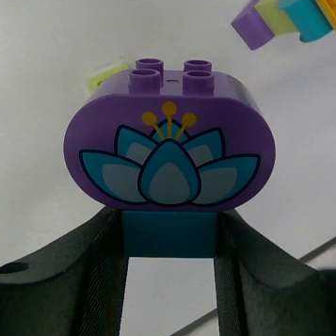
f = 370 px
### Looking at this photo, what's the depth of the teal brick at pixel [171, 234], in centimetres? Roughly is fine.
12

### How far does pixel [254, 194] lie from the point of view of this shot, in centimetres? Roughly is fine.
11

### how far away is pixel [88, 116] from the camera in this shot
(Unit: centimetres) Roughly is fine.
10

### In this picture, how far from the camera is pixel [158, 278], in centimetres? Roughly is fine.
34

